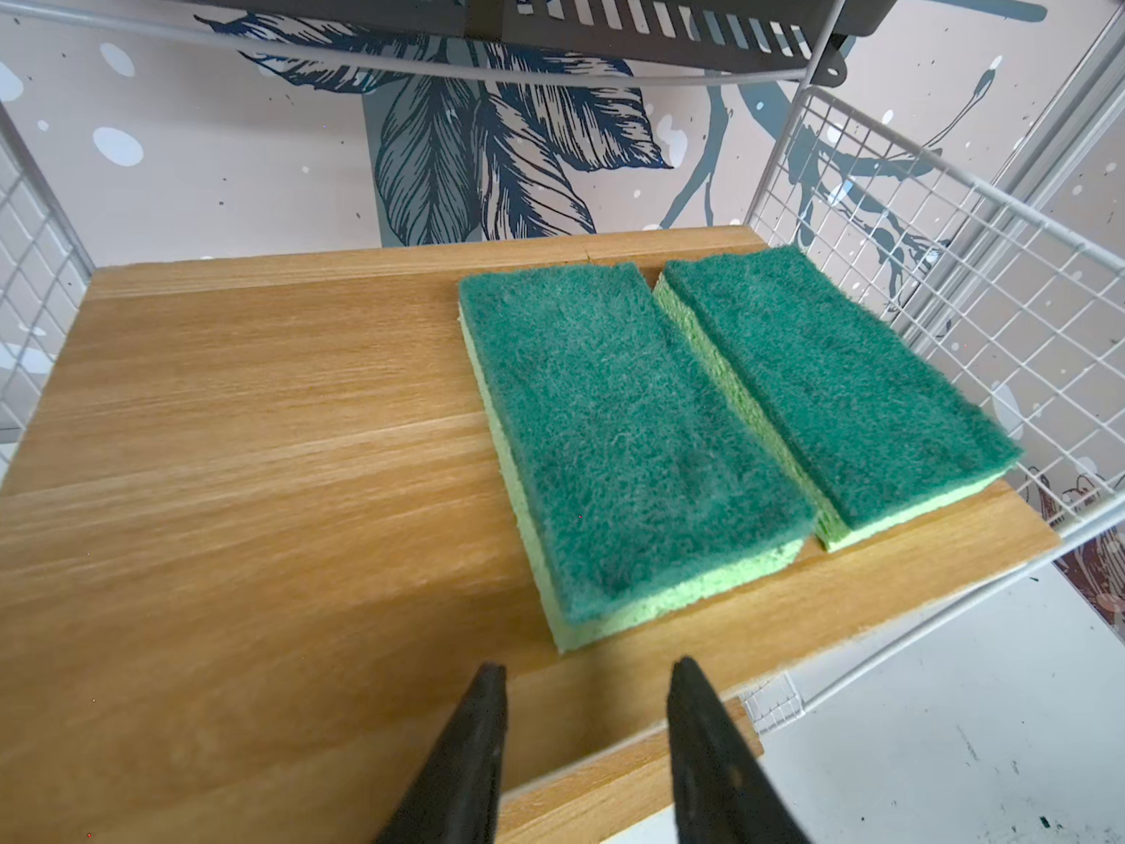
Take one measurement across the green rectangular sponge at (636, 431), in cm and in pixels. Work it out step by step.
True size: about 11.5 cm
Edges: (583, 265), (692, 602)
Apparent size = sqrt((692 - 583)^2 + (602 - 265)^2) = 354 px
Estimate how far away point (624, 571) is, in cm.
10.7
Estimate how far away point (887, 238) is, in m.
0.56
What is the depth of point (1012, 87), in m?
0.46
